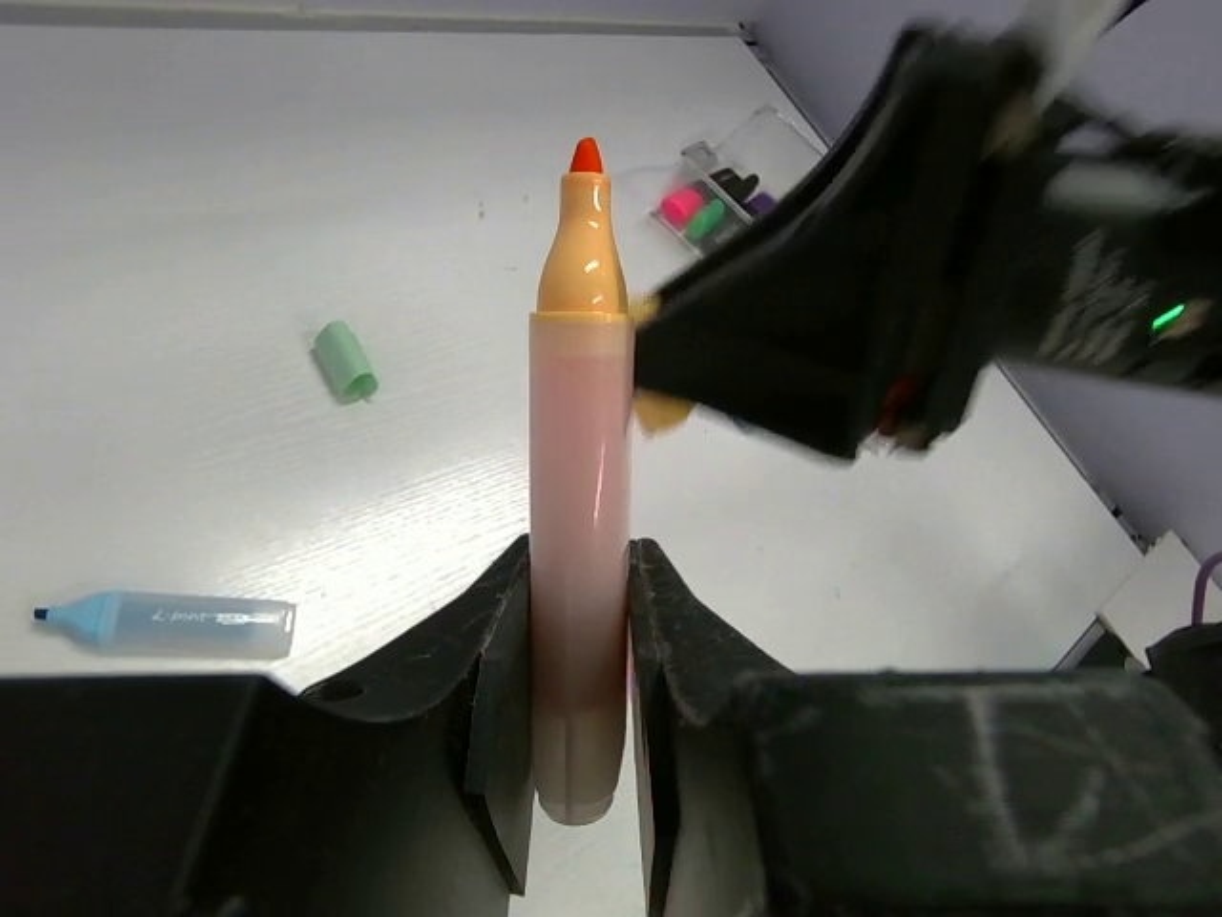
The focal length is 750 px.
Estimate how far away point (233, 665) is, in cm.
33.9
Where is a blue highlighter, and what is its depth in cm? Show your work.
Pixel: (174, 616)
Endpoints: (162, 656), (164, 594)
Apparent size = √((164 - 162)² + (656 - 594)²) = 62 px
Actual size ≈ 2.7 cm
Depth = focal length × actual size / apparent size = 750 × 2.7 / 62 = 32.7 cm
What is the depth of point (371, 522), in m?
0.399
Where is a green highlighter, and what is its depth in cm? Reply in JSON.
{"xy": [707, 218], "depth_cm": 61.5}
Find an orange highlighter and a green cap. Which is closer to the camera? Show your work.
Orange highlighter: at (577, 461), depth ≈ 10.4 cm
Green cap: at (346, 362), depth ≈ 41.7 cm
Compare the depths: 10.4 < 41.7
Closer to the camera: orange highlighter
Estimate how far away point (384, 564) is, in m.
0.391
